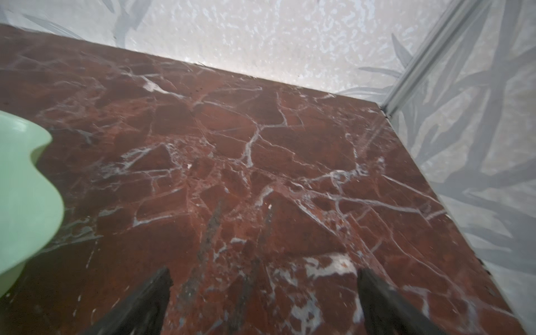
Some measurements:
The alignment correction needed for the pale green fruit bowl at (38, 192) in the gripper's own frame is 12.8 centimeters left and 2.7 centimeters up.
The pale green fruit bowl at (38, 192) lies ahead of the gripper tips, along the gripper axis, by 3.2 centimeters.
